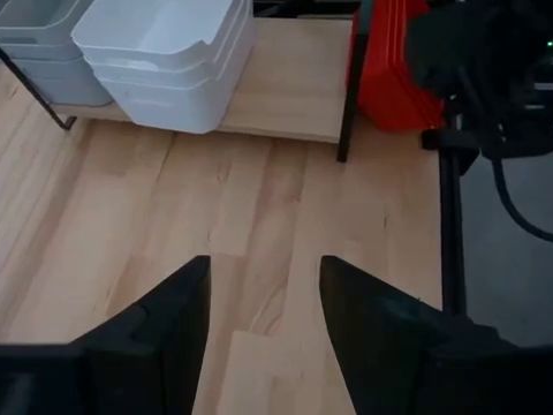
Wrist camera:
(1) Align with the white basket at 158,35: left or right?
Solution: left
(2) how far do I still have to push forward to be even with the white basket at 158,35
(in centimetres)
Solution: approximately 35.6 cm
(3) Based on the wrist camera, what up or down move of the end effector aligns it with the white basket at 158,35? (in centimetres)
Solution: 9.8 cm up
